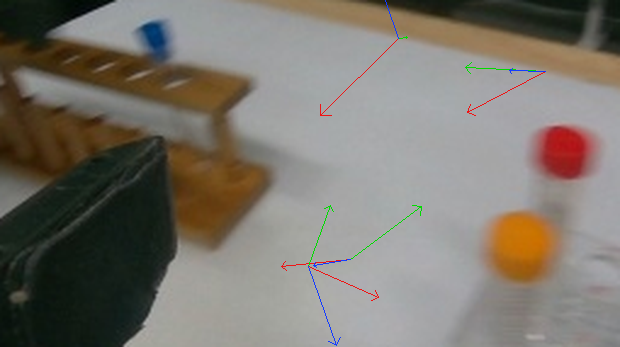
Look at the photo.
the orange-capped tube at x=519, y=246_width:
0.020 meters
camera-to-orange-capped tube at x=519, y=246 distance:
0.160 meters
